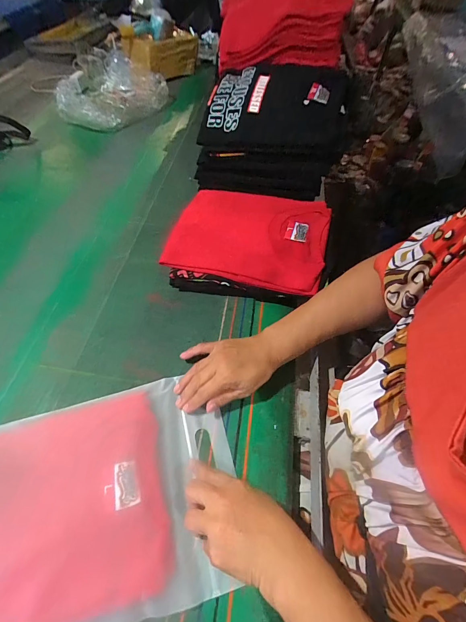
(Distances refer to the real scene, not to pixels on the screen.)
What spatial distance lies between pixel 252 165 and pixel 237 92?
140 millimetres

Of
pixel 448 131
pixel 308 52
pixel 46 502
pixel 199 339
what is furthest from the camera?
pixel 448 131

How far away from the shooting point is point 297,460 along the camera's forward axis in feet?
1.318

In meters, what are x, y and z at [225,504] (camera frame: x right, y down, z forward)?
(-0.007, 0.191, 0.294)

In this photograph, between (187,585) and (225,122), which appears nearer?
(187,585)

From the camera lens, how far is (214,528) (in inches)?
11.09

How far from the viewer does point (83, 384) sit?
442 millimetres

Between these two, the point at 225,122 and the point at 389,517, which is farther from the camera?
the point at 225,122

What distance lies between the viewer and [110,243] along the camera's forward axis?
1.965 ft

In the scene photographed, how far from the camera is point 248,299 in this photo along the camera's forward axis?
0.522m

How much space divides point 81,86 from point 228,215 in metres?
0.953

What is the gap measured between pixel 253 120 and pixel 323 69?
0.988 ft

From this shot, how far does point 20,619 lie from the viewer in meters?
0.291

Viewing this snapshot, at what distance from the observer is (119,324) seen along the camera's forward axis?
49.5cm

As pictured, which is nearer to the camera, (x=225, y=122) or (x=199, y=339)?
(x=199, y=339)

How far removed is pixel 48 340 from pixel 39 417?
5.08 inches

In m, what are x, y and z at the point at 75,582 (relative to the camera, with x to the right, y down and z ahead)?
(-0.162, 0.279, 0.307)

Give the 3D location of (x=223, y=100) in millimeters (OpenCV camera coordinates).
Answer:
(-18, -428, 606)

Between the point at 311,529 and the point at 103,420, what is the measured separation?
0.294m

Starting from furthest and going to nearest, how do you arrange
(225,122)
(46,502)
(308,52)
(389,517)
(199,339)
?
(308,52)
(225,122)
(199,339)
(46,502)
(389,517)

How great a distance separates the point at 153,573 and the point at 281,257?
0.444 metres

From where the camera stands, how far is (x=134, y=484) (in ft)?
1.146

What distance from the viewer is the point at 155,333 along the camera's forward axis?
0.491 meters
